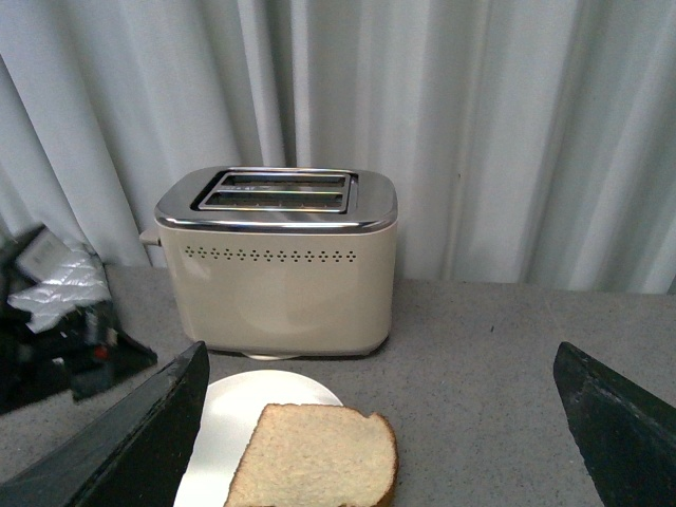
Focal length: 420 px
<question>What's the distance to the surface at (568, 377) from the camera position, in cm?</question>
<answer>9.4</answer>
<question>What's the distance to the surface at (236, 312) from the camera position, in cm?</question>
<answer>45.3</answer>
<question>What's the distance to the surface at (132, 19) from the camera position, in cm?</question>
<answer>48.4</answer>
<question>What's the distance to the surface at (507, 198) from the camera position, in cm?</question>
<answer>57.5</answer>
